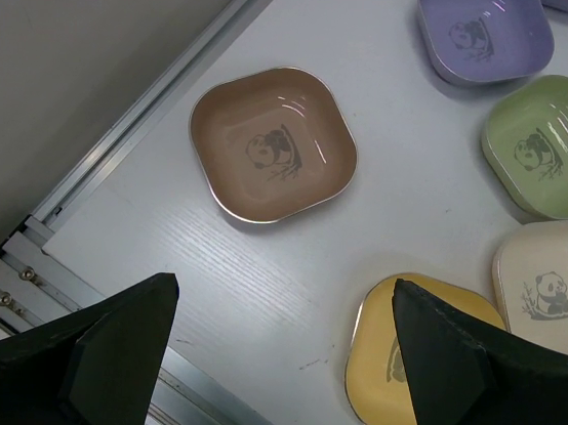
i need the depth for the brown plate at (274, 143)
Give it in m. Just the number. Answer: 0.407
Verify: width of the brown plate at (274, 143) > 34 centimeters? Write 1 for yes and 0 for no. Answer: 0
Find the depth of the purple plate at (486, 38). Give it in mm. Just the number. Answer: 466
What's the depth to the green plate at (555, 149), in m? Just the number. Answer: 0.448
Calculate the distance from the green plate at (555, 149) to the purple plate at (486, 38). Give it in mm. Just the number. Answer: 152
